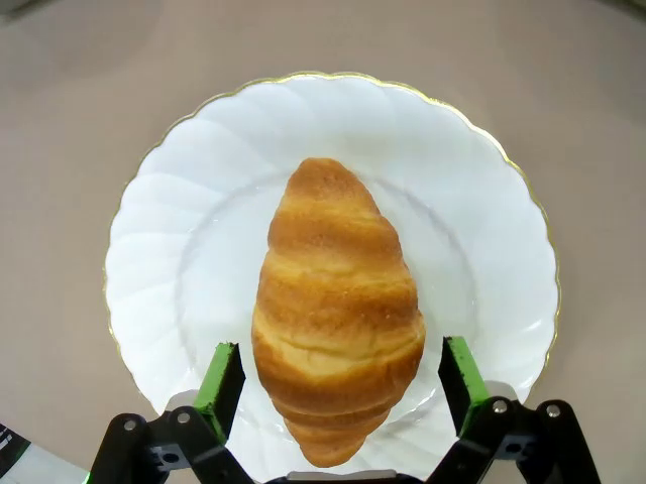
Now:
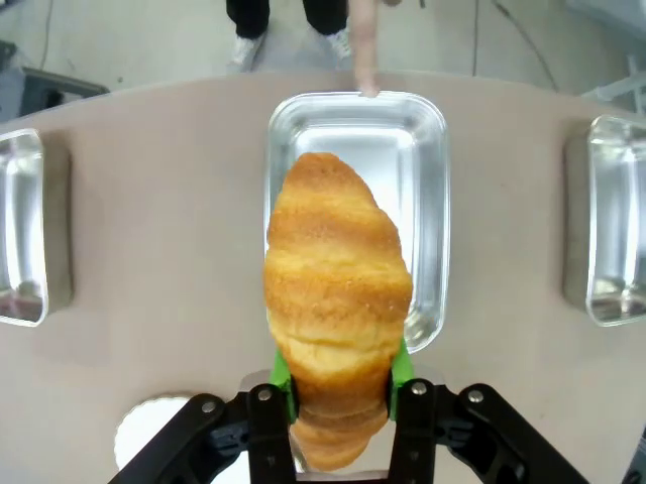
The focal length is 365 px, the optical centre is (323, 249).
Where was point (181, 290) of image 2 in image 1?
out of view
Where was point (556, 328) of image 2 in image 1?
out of view
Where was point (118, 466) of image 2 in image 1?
[108, 309]
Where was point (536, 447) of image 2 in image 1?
on the gripper
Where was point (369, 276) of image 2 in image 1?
moved
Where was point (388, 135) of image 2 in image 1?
out of view
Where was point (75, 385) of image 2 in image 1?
[55, 133]
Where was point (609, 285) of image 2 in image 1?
out of view
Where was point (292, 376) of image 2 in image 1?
on the gripper
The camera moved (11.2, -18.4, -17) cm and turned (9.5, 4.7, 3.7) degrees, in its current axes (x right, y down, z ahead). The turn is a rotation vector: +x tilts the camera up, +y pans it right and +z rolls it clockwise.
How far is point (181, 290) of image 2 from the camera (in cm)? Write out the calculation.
Match in image 1: out of view, so can't triangulate
Depth: about 31.2 cm
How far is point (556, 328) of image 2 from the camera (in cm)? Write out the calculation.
Match in image 1: out of view, so can't triangulate
Depth: about 30.7 cm
